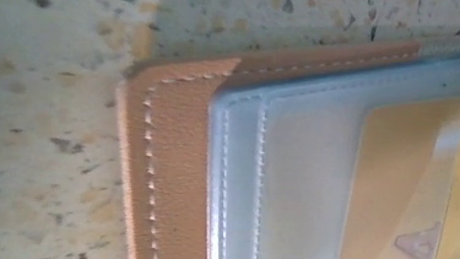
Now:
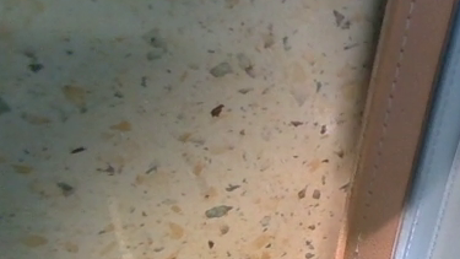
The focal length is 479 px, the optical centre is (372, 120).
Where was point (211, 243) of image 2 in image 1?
out of view
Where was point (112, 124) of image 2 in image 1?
out of view
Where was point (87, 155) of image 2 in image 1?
out of view
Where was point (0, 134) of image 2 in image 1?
out of view
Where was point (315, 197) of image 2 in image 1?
out of view
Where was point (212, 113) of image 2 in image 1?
out of view
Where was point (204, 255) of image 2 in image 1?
out of view
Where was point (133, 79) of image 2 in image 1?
out of view
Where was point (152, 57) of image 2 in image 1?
out of view
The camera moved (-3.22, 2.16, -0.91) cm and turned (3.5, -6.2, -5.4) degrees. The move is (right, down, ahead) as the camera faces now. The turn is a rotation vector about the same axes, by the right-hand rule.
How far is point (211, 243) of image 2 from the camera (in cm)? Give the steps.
Same point in image 1: out of view, so can't triangulate
Depth: about 8.9 cm
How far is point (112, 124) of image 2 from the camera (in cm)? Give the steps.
Same point in image 1: out of view, so can't triangulate
Depth: about 7.1 cm
